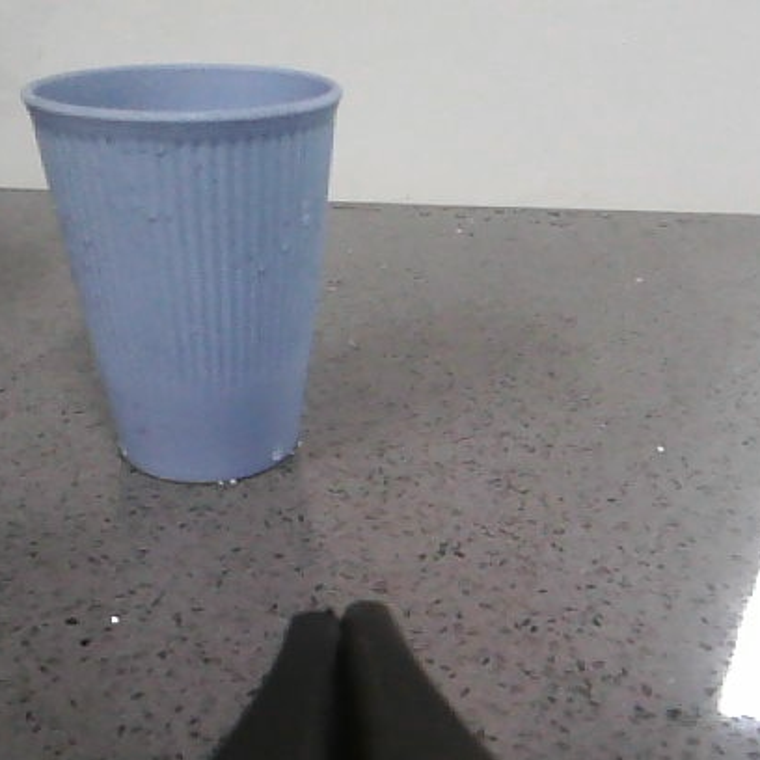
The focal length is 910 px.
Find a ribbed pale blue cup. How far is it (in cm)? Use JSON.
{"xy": [190, 269], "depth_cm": 23.0}
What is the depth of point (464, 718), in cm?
19.3
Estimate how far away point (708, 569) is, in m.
0.239
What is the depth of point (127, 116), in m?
0.210
